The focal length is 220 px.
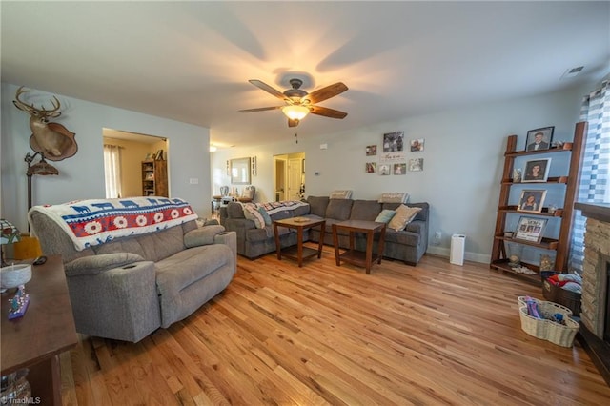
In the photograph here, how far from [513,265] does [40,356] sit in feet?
13.8

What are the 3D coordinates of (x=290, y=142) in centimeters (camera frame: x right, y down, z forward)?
(-39, -159, 587)

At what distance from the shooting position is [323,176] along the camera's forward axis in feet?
17.4

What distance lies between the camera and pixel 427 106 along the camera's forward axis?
331 centimetres

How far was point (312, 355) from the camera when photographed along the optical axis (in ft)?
5.14

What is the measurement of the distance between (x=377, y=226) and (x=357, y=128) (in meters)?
2.41

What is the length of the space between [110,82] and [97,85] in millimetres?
239

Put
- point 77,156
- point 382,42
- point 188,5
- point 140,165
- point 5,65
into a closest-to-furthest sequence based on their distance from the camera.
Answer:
point 188,5, point 382,42, point 5,65, point 77,156, point 140,165

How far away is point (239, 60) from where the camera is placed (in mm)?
2043

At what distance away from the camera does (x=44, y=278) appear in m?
1.17

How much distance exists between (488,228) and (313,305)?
296 centimetres

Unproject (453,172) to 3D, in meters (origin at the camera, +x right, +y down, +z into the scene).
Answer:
(2.37, -0.50, 3.58)

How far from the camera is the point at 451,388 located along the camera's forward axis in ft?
4.35

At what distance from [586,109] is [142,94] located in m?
5.24

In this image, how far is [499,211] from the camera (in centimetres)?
304

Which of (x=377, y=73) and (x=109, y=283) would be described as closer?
(x=109, y=283)

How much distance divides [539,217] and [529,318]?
6.21 ft

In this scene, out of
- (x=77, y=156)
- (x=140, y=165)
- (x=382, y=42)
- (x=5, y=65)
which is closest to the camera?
(x=382, y=42)

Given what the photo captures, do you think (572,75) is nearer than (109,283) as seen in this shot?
No

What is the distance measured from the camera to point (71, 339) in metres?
0.72

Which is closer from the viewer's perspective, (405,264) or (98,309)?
(98,309)

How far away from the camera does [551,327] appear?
5.55 ft

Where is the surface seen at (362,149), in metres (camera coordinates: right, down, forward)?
(1.18, -1.10, 4.57)
